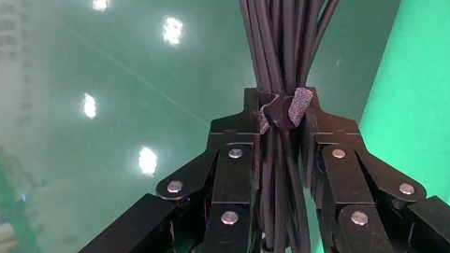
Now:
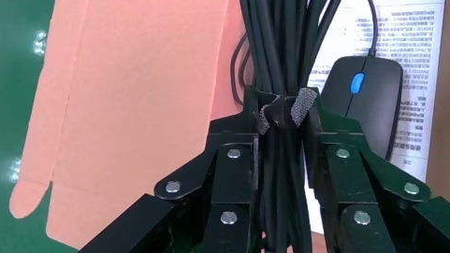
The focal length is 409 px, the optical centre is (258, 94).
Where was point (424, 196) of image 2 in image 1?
on the gripper
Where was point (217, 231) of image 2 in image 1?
on the gripper
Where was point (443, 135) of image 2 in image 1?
out of view
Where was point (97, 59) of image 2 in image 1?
out of view
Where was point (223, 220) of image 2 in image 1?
on the gripper
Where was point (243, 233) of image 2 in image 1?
on the gripper
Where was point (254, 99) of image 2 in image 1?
on the gripper
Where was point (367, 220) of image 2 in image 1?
on the gripper
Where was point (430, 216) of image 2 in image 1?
on the gripper
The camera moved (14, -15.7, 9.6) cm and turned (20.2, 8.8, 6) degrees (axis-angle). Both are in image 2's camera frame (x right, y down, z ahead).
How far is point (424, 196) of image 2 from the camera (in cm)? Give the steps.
Same point in image 1: it moves with the camera, so can't triangulate
Depth by eye: about 10.6 cm
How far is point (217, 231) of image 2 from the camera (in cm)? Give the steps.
Same point in image 1: it moves with the camera, so can't triangulate
Depth by eye: about 9.1 cm
